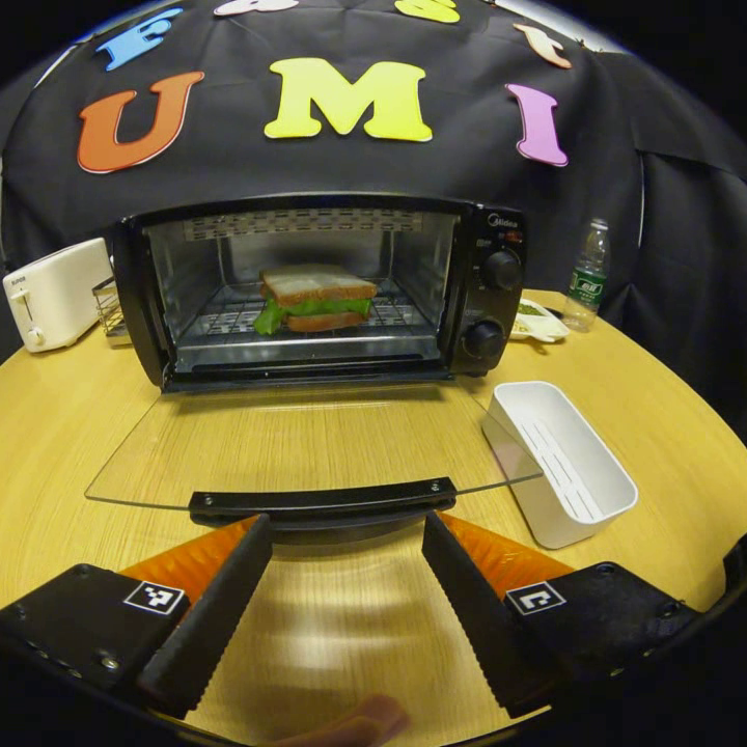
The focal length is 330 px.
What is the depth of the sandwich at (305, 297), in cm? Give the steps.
Real span ≈ 10.4 cm
Opposite edges: (266, 300), (375, 293)
Apparent span = sqrt((375 - 266)^2 + (300 - 293)^2) = 109 px
Distance = focal length * real span / apparent span = 330 * 10.4 / 109 = 31.5 cm
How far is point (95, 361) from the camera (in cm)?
34.1
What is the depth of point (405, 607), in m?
0.14
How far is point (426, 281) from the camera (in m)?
0.30
